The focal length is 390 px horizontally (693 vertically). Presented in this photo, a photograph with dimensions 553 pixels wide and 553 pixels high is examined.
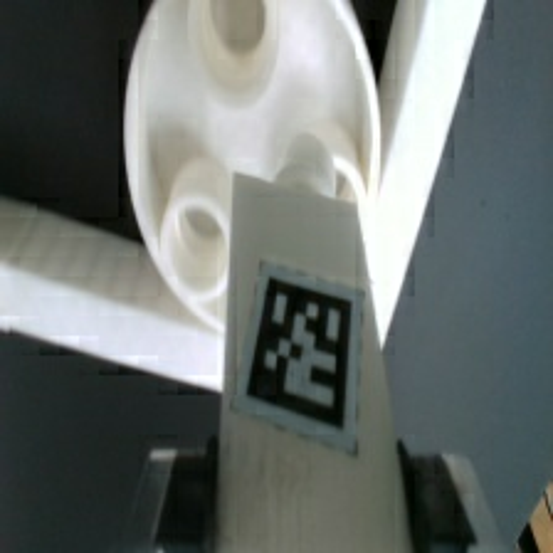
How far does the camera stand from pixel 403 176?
0.159 meters

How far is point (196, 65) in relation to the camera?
0.162 metres

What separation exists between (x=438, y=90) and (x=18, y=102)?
181mm

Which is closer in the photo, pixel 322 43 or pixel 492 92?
pixel 322 43

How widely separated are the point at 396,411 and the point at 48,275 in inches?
7.67

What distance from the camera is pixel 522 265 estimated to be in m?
0.211

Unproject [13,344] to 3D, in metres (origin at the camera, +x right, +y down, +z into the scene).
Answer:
(-0.151, 0.023, 0.222)

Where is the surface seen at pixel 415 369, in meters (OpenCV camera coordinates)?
(0.081, 0.033, 0.233)

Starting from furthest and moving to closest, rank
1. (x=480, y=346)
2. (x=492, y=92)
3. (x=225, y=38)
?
(x=480, y=346), (x=492, y=92), (x=225, y=38)

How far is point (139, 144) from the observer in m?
0.158

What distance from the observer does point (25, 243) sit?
0.593ft

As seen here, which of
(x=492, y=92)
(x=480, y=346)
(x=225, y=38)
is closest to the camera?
(x=225, y=38)

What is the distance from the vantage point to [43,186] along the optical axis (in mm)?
191

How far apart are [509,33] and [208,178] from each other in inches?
5.38

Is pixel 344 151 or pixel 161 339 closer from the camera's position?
pixel 344 151

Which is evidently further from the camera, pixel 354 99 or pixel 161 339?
pixel 161 339

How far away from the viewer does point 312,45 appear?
16.1cm

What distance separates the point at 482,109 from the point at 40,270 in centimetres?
20.6

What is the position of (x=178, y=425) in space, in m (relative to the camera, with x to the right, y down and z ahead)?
(-0.064, 0.054, 0.244)

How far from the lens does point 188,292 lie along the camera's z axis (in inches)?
6.86

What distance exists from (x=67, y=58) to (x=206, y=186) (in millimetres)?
71

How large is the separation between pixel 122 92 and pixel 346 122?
10.1 centimetres

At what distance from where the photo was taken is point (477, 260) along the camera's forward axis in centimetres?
20.9
